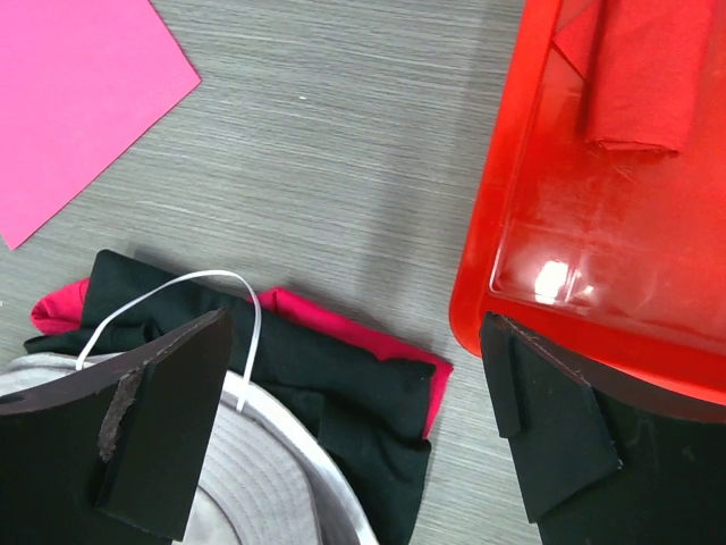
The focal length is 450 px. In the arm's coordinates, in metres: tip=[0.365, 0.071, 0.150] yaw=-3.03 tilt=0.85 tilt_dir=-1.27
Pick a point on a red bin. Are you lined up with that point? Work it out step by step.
Red bin: pixel (499, 227)
Spot straight below the gripper: (403, 290)
Error right in the picture ≈ 0.050 m
Error up in the picture ≈ 0.036 m
Picture right, in the arm's axes = (cos(yaw), sin(yaw)) = (cos(-3.03), sin(-3.03)) = (-0.994, -0.111)
Picture up, in the arm's axes = (-sin(yaw), cos(yaw)) = (0.111, -0.994)
Move = error right × picture right + error up × picture up = 0.050 × (-0.994, -0.111) + 0.036 × (0.111, -0.994) = (-0.046, -0.041) m
Goal = tip + move = (0.365, 0.071) + (-0.046, -0.041) = (0.319, 0.030) m
Distance to move = √((-0.046)² + (-0.041)²) = 0.062 m
Lined up (within 0.02 m)? 0.062 ≥ 0.02, so no
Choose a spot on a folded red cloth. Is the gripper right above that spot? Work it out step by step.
Folded red cloth: pixel (641, 80)
Spot straight below the gripper: (403, 290)
Error right in the picture ≈ 0.121 m
Error up in the picture ≈ 0.111 m
Picture right, in the arm's axes = (cos(yaw), sin(yaw)) = (cos(-3.03), sin(-3.03)) = (-0.994, -0.111)
Picture up, in the arm's axes = (-sin(yaw), cos(yaw)) = (0.111, -0.994)
Move = error right × picture right + error up × picture up = 0.121 × (-0.994, -0.111) + 0.111 × (0.111, -0.994) = (-0.108, -0.124) m
Goal = tip + move = (0.365, 0.071) + (-0.108, -0.124) = (0.257, -0.053) m
Distance to move = √((-0.108)² + (-0.124)²) = 0.164 m
Lined up (within 0.02 m)? 0.164 ≥ 0.02, so no
